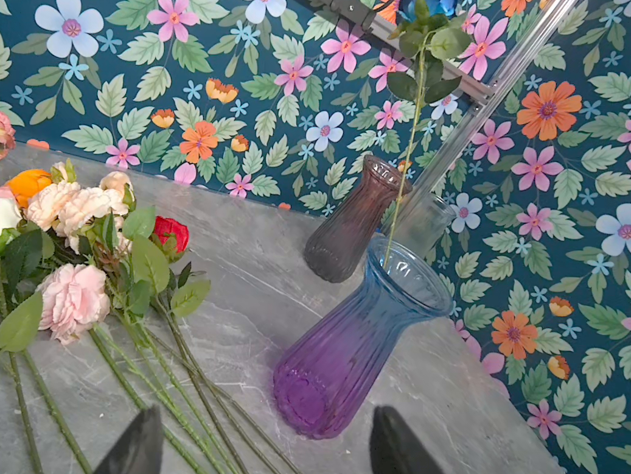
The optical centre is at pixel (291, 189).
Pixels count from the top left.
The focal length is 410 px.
With x right, y up, z backward as the camera axes, give the position of the vase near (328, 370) relative to the gripper's fingertips in cm.
Answer:
(6.4, -12.5, -35.2)
What would the coordinates of the pink peony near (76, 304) be in the camera's reference frame (x right, y up, z backward), in cm?
Answer:
(-19.0, -9.7, -40.2)
